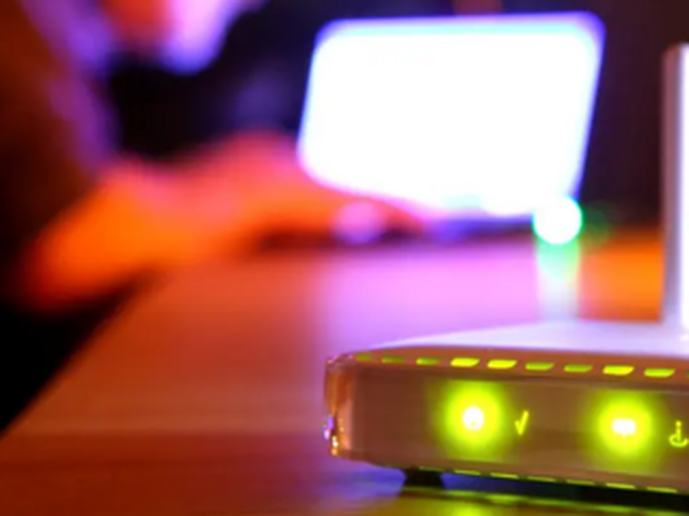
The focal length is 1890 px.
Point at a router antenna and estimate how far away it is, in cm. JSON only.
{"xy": [683, 186], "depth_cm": 60.7}
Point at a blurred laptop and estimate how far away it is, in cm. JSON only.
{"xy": [456, 113], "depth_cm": 174.0}
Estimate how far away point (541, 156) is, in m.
1.732
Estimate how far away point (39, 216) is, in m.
1.688
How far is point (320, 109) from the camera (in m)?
1.837
